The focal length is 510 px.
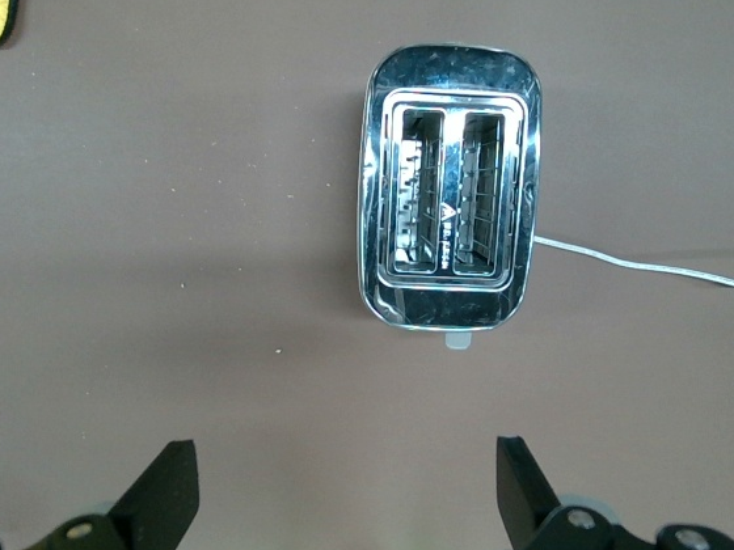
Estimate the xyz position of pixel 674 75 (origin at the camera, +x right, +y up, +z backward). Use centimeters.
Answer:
(36.3, 23.6, -57.8)

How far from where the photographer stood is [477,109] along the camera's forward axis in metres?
0.42

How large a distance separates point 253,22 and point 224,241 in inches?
10.13

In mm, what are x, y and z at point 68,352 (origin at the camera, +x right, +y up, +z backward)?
(-377, -99, -650)

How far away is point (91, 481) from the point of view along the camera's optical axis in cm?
68.2

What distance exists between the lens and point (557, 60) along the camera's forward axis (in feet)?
1.90

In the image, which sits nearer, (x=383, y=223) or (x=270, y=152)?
(x=383, y=223)

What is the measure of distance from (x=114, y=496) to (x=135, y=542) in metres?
0.68

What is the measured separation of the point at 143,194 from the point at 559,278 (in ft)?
1.70

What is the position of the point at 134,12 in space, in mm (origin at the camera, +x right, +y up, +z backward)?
(-267, 302, -577)

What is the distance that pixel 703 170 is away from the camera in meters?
0.60

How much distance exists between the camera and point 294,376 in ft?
2.14

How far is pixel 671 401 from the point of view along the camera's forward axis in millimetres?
651

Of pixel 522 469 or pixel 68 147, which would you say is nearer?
pixel 522 469

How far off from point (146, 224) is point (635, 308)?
0.61 m

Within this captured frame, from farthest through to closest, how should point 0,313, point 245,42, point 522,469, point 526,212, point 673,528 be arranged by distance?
point 0,313, point 245,42, point 526,212, point 522,469, point 673,528

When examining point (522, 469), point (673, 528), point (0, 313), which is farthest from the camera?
point (0, 313)

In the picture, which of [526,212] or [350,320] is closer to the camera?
[526,212]

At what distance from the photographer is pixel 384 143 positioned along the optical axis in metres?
0.43

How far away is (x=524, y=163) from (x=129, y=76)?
46.4cm

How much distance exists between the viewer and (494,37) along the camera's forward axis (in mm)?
575

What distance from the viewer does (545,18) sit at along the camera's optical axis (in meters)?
0.57

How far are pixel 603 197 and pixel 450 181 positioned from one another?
28.0cm
